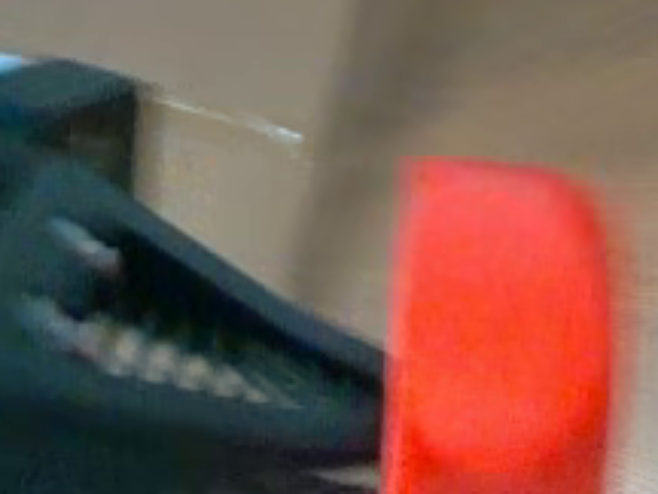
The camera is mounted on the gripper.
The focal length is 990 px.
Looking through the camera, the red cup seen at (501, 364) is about 9 centimetres away.
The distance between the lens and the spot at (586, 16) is 43 centimetres.
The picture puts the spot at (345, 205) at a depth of 75 centimetres.
